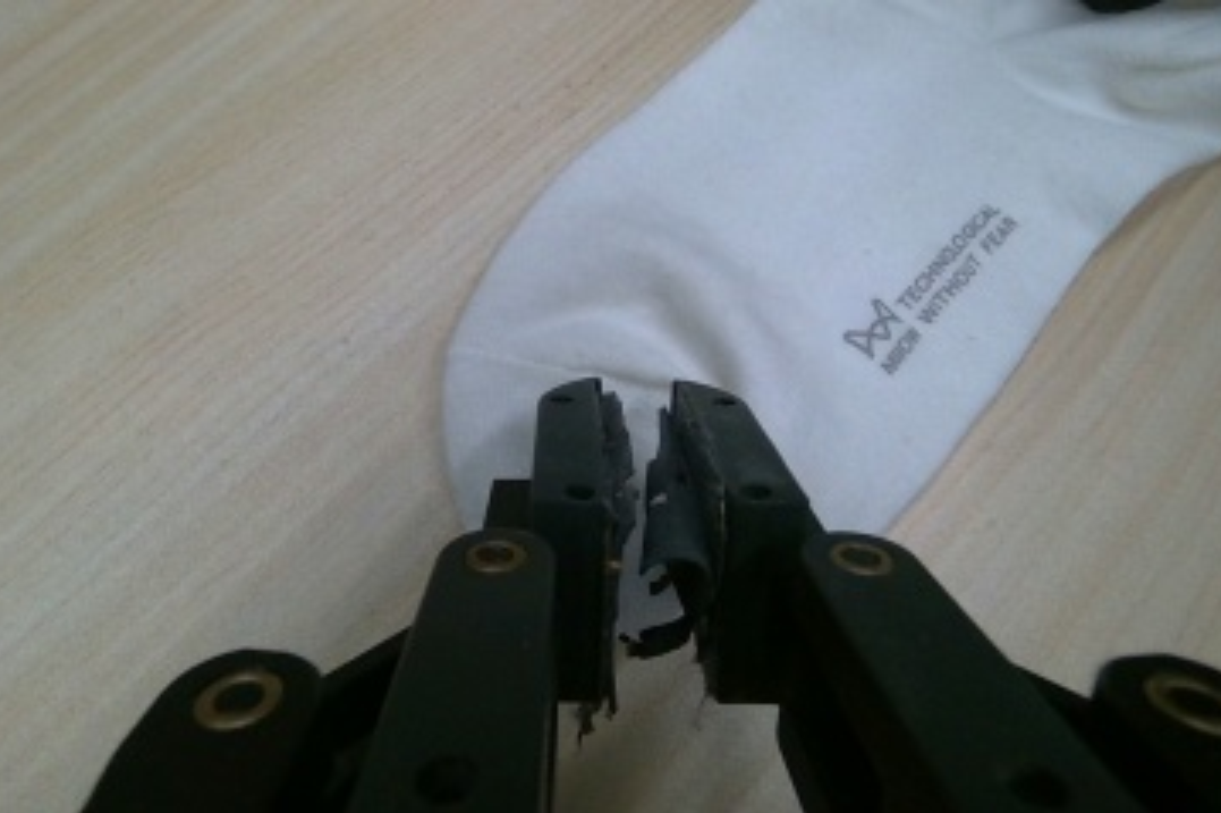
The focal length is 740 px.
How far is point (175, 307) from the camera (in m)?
0.12
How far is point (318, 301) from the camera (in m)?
0.12
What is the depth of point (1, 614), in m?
0.10
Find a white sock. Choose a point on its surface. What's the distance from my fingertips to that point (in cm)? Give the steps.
Where the fingertips would meet: pixel (638, 457), depth ≈ 11.4 cm
White sock: pixel (811, 243), depth ≈ 13.1 cm
Forward = object depth − fingertip depth = 13.1 − 11.4 = 1.7 cm
Right of the fingertips ≈ 3.2 cm
Down from the fingertips ≈ -3.7 cm
Distance = √(forward² + right² + down²) = √(1.7² + 3.2² + (-3.7)²) = 5.2 cm
